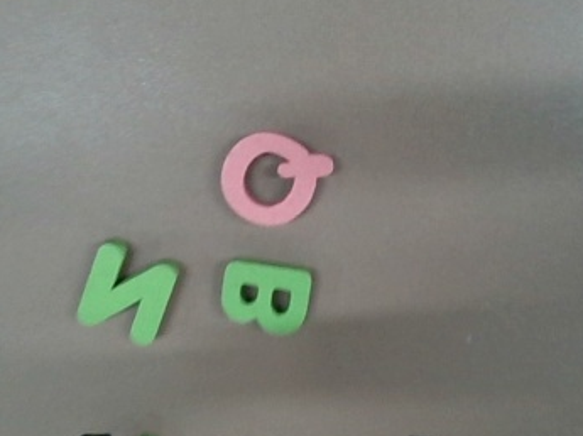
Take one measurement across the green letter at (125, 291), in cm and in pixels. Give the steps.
Real size ≈ 3.0 cm
Edge pixels: (89, 278), (166, 307)
Size in the image = √((166 - 89)² + (307 - 278)²) = 82 px
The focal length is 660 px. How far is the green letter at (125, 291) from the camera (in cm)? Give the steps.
Depth = focal length × real size / size in the image = 660 × 3.0 / 82 = 24.1 cm
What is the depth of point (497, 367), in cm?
25.0
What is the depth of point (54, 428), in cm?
25.6
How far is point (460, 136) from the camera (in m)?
0.233
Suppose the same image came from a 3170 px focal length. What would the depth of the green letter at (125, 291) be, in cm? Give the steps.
Depth = focal length × real size / size in the image = 3170 × 3.0 / 82 = 116.0 cm
